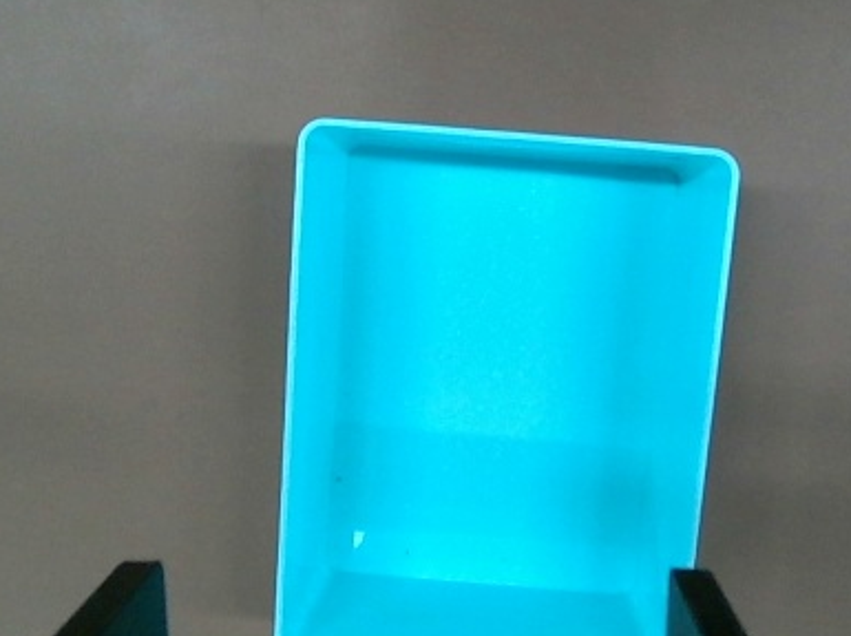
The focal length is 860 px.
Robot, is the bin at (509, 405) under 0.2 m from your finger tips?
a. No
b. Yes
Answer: a
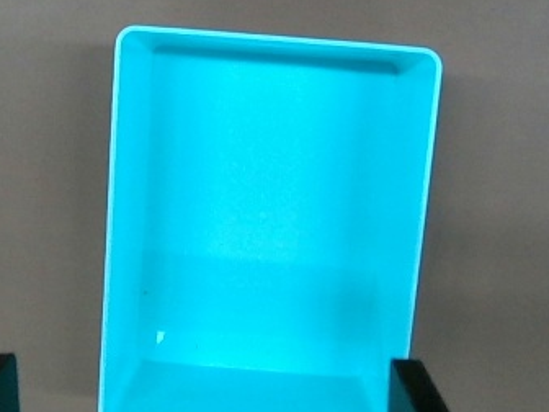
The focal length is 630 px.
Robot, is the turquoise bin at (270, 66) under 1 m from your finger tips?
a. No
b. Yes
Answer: b
